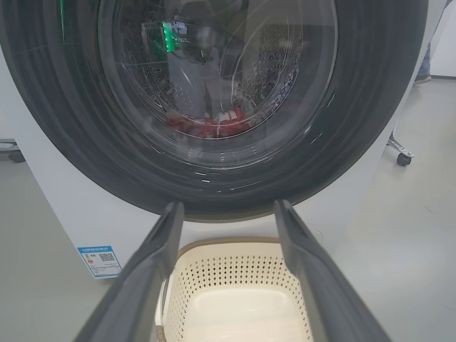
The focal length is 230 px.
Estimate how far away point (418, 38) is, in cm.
24.3
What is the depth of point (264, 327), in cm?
44.9
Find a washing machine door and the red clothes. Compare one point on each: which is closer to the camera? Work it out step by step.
Washing machine door: at (63, 118), depth ≈ 26.0 cm
Red clothes: at (218, 126), depth ≈ 41.6 cm
Comparison: 26.0 < 41.6
Answer: washing machine door
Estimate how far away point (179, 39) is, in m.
0.310
